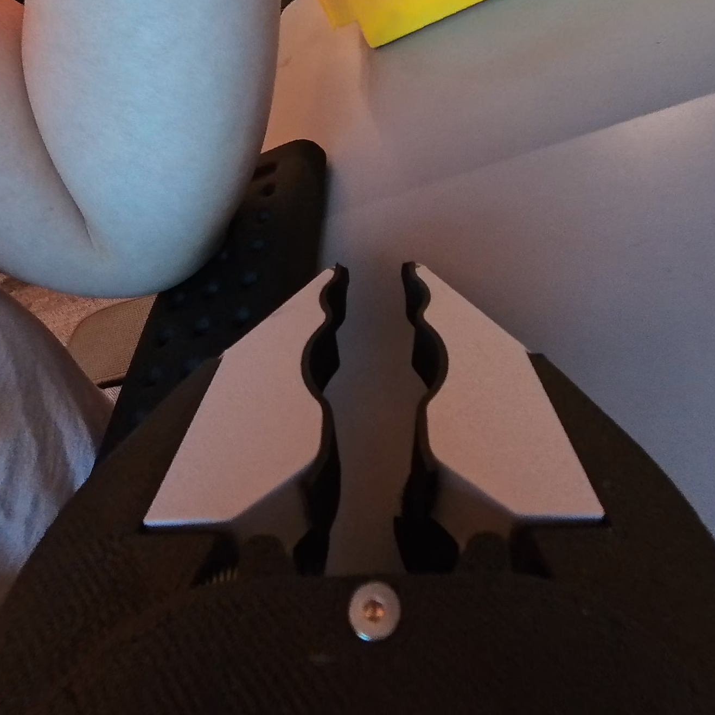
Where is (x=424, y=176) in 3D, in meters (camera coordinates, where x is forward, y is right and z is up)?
(0.223, 0.037, 0.098)

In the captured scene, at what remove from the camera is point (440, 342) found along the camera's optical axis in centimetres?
9.8

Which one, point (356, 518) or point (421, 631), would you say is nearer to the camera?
point (421, 631)

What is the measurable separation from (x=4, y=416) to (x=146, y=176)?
0.400ft

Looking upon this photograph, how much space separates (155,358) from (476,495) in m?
0.190

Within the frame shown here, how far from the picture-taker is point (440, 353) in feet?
0.314

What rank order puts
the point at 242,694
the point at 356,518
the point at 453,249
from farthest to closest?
the point at 453,249 > the point at 356,518 > the point at 242,694

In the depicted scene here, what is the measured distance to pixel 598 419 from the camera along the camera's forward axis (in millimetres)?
79

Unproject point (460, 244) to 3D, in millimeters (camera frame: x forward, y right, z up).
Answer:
(193, 48, 52)

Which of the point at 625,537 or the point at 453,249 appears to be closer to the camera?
the point at 625,537

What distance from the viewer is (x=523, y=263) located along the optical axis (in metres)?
0.174

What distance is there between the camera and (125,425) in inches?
8.13

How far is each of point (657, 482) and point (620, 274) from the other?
11.1 cm

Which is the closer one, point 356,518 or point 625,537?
point 625,537

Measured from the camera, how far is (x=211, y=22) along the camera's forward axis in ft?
0.462

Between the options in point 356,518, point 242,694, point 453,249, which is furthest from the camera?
point 453,249

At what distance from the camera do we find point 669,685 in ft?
0.154

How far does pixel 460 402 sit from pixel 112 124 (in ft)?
0.546

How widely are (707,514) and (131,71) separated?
0.226m

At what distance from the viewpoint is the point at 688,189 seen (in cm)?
15.5

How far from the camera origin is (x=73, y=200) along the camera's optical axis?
193 mm

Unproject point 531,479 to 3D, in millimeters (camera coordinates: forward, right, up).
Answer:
(70, 28, -19)

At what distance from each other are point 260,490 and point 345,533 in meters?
0.099
